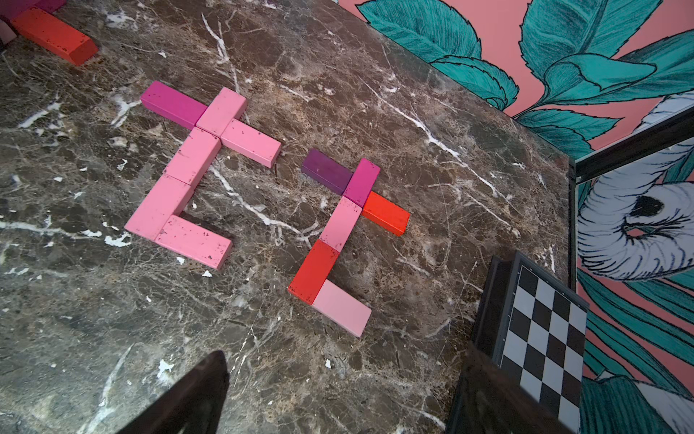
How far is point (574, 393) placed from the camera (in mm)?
284

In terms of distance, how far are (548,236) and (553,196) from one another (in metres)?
0.082

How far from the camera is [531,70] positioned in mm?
427

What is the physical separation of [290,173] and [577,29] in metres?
0.471

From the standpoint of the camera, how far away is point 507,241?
0.373 meters

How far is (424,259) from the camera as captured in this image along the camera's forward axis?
32.3 centimetres

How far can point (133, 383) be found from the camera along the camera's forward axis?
0.206 m

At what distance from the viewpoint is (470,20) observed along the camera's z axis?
0.403 meters

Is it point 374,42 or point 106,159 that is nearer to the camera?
point 106,159

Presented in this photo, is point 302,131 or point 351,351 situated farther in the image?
point 302,131

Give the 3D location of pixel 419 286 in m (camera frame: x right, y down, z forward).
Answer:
(0.096, 0.076, 0.309)

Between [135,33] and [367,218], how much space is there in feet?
1.168

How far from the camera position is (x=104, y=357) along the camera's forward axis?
0.206m

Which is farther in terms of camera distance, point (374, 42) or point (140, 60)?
point (374, 42)

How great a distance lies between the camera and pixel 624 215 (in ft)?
1.409

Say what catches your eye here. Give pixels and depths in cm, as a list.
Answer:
- checkerboard plate (544,337): 29.6 cm

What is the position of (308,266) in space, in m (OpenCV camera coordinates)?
(-0.039, 0.043, 0.263)

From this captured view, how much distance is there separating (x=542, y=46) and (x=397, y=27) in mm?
238
